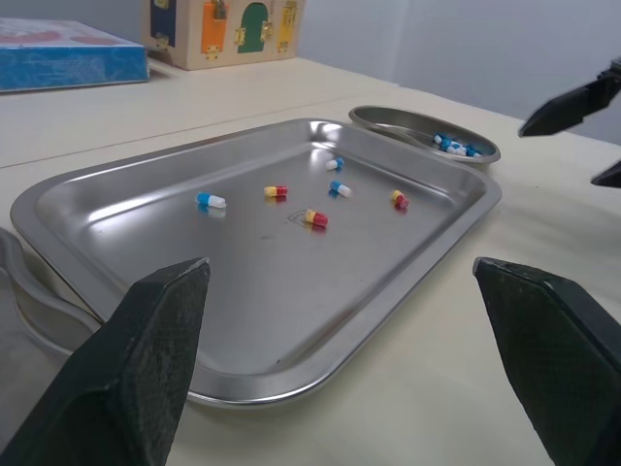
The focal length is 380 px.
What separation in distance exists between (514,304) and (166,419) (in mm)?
75

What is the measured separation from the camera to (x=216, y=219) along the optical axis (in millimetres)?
258

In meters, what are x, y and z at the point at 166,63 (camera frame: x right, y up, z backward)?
(-0.242, 0.287, -0.640)

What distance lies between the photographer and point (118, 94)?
1.531ft

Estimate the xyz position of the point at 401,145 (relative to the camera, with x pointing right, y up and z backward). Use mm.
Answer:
(86, 85, -364)

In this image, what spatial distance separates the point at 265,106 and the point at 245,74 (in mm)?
176

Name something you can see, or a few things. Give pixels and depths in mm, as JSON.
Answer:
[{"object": "tray", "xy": [147, 222], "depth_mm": 245}]

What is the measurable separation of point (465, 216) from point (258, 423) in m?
0.190

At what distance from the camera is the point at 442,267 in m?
0.243

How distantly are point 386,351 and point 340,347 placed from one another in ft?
0.128

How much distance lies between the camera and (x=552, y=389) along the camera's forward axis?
0.071 m

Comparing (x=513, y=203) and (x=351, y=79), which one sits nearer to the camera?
(x=513, y=203)

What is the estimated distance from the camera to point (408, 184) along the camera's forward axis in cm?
34.8

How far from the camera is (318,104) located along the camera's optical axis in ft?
1.773

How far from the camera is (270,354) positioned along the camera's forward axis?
17.0 centimetres

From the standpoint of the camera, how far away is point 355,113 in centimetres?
46.6

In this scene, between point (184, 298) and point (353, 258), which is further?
point (353, 258)

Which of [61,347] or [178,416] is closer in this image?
[178,416]
